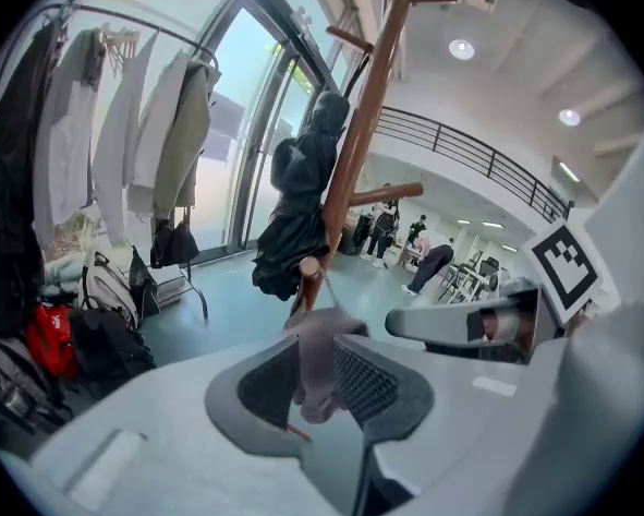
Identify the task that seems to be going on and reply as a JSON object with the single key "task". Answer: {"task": "hanging an item on a wooden coat stand or taking one off it"}
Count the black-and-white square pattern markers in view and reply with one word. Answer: One
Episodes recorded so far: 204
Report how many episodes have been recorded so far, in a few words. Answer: 204 episodes
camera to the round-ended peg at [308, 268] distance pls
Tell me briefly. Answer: Close to 18.5 centimetres.
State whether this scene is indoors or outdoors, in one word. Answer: Indoors
